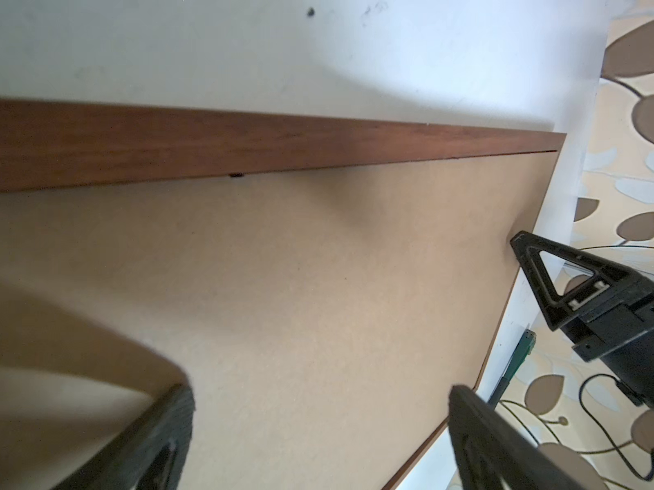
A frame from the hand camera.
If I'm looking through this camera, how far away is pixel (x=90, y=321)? That's 2.9 inches.
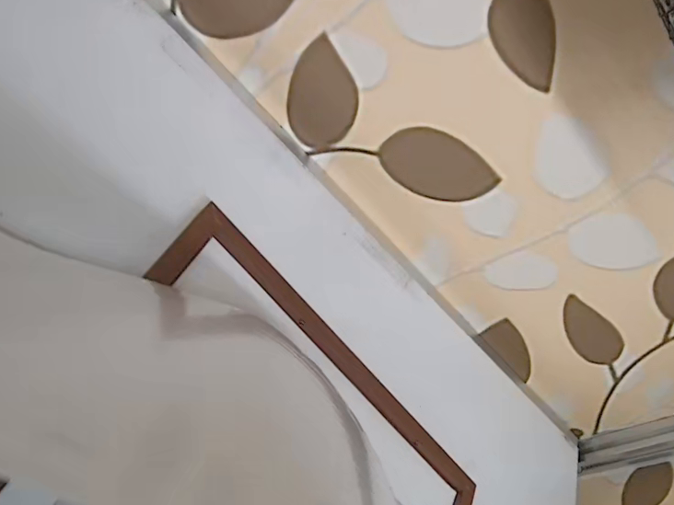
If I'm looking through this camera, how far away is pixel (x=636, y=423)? That's 28.7 inches.
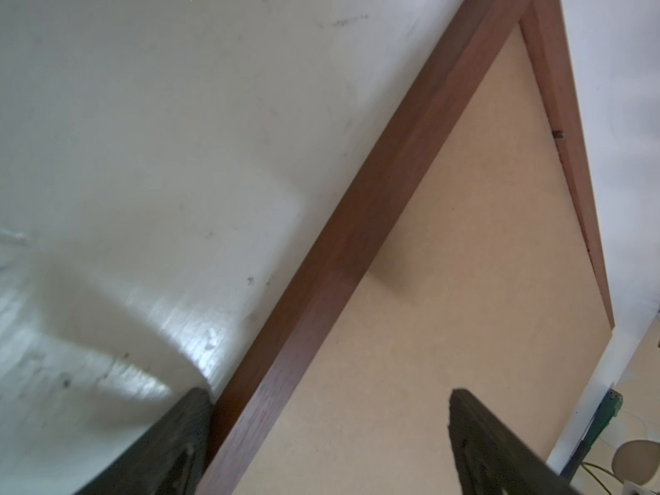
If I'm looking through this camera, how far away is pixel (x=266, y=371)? That's 3.7 inches.
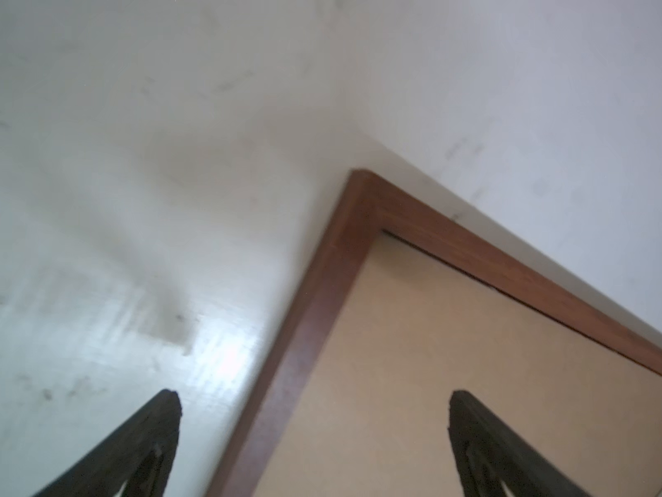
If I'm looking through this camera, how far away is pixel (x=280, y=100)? That's 3.8 inches.
